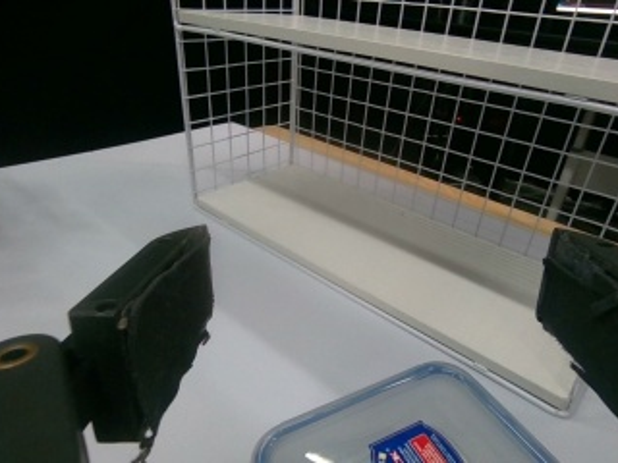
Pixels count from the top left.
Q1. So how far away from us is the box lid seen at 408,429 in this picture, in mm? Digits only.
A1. 194

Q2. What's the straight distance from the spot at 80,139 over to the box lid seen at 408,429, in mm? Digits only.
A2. 896

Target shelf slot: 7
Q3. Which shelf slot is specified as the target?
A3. The specified target is shelf slot 7.

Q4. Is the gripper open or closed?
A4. The gripper is open, with its two dark fingers held well apart.

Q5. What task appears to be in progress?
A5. The gripper appears to be handling or approaching a clear plastic item with a blue rim, possibly in order to place it on the rack.

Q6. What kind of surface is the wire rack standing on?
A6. The wire rack is standing on a flat white surface.

